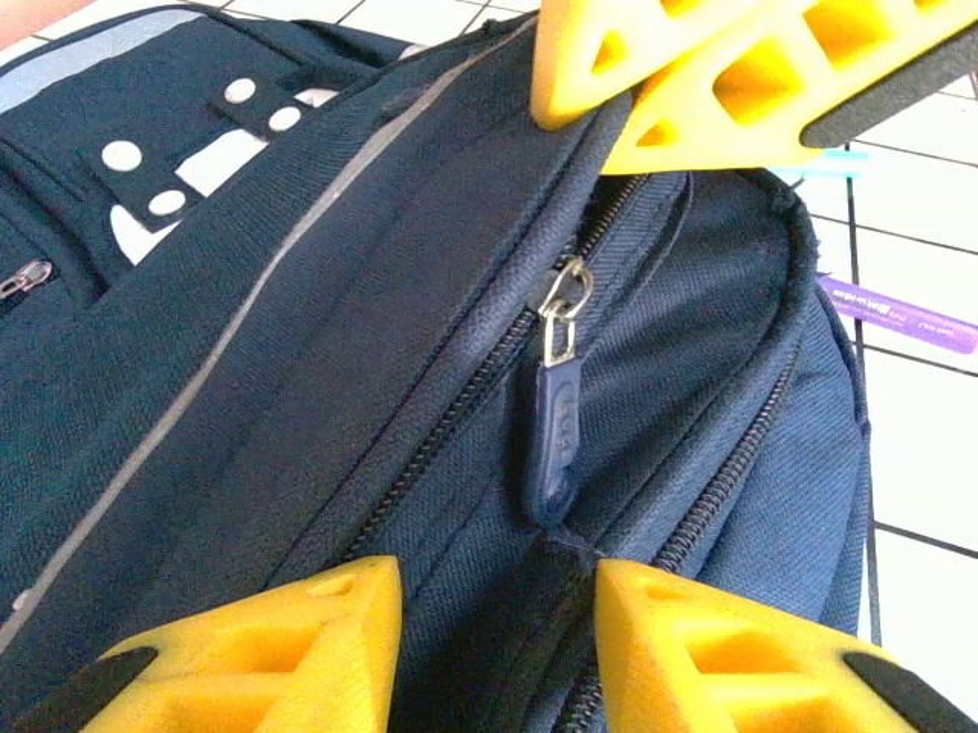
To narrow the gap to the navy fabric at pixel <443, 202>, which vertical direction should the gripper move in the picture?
up
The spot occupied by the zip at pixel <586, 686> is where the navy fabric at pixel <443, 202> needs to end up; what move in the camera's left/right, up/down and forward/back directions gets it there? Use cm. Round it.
right: 2 cm, down: 8 cm, back: 2 cm
